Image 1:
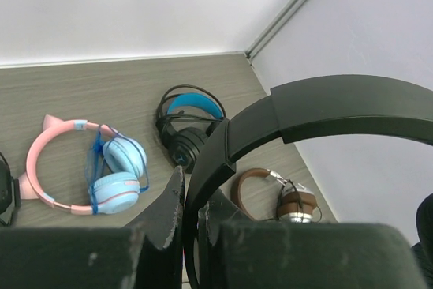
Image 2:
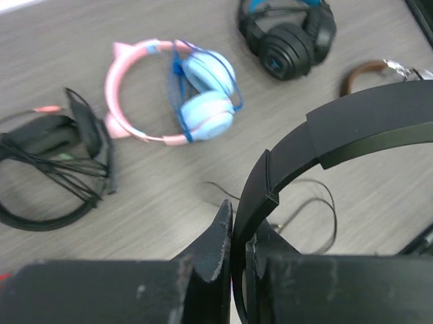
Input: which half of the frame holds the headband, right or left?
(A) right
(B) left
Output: (A)
